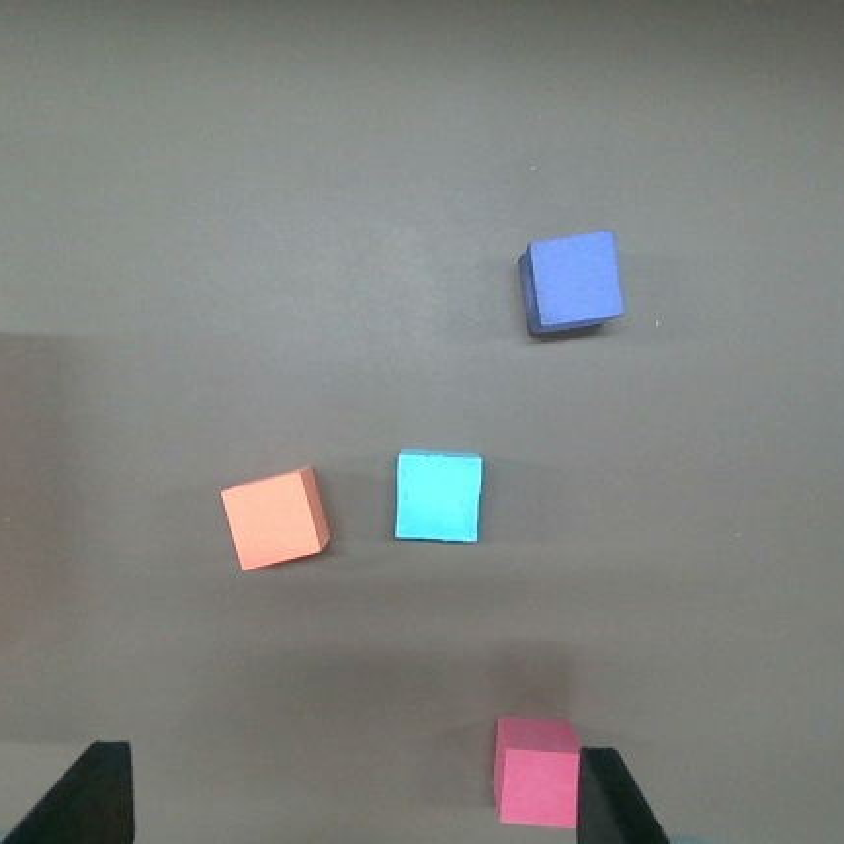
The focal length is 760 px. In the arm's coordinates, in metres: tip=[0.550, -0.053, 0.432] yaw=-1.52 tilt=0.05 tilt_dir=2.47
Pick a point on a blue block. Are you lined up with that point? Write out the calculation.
Blue block: at (436, 483)
Where the gripper would land: (408, 499)
Offset right in the picture: about 0.020 m
Offset up in the picture: about 0.011 m
Picture right, in the arm's axes = (cos(yaw), sin(yaw)) = (cos(-1.52), sin(-1.52)) = (0.051, -0.999)
Picture up, in the arm's axes = (-sin(yaw), cos(yaw)) = (0.999, 0.051)
Move = offset right * picture right + offset up * picture up = 0.020 * (0.051, -0.999) + 0.011 * (0.999, 0.051) = (0.012, -0.019) m
New position = tip + move = (0.550, -0.053) + (0.012, -0.019) = (0.562, -0.072) m
Length of the move = sqrt(0.012^2 + (-0.019)^2) = 0.022 m
Lined up (within 0.02 m)? 0.022 >= 0.02, so no
